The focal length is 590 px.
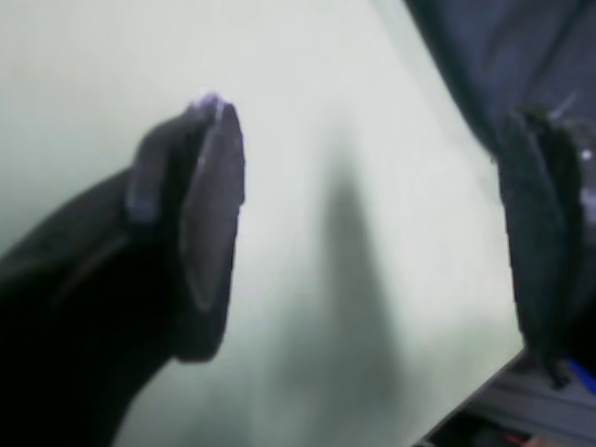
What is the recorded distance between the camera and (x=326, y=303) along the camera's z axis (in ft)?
0.67

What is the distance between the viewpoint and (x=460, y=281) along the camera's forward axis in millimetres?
221

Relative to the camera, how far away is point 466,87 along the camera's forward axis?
0.23 m

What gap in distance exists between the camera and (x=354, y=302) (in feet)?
0.68

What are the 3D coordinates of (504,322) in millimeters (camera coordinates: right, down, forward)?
(81, 39, 225)

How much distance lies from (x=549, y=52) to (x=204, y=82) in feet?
0.49

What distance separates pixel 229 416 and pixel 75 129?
98 millimetres

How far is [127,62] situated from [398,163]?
0.10 meters

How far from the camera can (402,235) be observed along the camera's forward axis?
0.21 m

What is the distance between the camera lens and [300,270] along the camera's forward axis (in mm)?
202

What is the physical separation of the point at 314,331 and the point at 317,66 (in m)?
0.09

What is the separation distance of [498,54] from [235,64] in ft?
0.35

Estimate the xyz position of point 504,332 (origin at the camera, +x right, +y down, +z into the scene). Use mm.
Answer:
(81, 43, 225)

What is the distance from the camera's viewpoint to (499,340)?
22.4cm

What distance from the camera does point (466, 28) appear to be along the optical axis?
0.729ft

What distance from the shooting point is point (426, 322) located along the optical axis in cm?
21.4

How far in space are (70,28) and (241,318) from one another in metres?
0.10

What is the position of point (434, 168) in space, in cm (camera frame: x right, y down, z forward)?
(5.3, -2.1, 22.3)
